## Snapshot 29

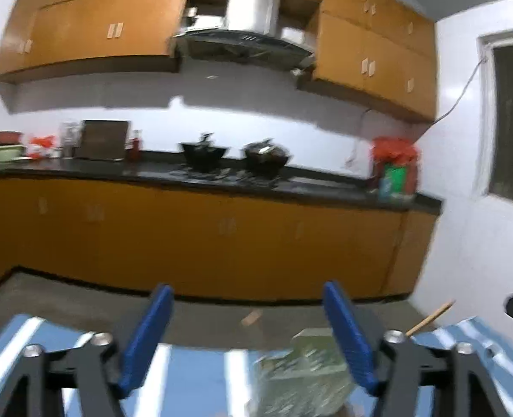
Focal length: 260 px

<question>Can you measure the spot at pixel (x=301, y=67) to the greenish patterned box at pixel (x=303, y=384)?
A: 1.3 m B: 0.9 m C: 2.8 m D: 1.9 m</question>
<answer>D</answer>
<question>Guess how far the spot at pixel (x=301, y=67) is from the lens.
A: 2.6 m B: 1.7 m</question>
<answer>B</answer>
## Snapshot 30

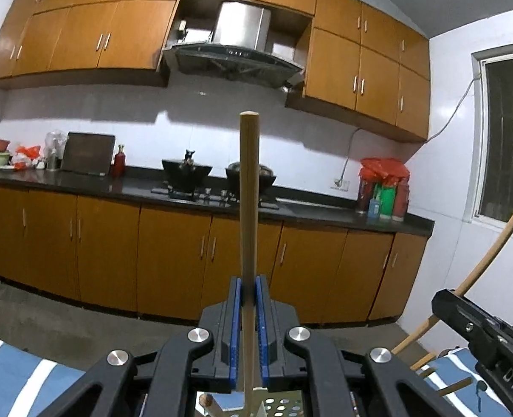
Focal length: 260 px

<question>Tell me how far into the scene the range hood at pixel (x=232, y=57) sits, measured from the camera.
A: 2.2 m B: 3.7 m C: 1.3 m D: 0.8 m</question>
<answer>C</answer>
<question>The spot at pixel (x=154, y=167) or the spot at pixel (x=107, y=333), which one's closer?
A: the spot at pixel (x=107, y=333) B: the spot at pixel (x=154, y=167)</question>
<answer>A</answer>
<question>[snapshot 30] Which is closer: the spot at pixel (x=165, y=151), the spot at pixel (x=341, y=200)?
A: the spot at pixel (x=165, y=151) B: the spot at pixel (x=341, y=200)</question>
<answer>A</answer>
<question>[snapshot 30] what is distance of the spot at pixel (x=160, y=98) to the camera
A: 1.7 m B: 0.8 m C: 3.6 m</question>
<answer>A</answer>
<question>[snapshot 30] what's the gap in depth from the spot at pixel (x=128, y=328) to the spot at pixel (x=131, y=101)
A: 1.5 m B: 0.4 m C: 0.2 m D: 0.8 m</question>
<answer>B</answer>
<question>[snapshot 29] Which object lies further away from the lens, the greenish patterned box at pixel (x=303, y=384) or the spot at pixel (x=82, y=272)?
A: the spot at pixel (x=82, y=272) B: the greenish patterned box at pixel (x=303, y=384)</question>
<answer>A</answer>
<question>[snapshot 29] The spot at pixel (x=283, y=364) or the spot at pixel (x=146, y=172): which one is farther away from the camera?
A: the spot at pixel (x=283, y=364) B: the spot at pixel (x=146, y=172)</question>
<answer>B</answer>
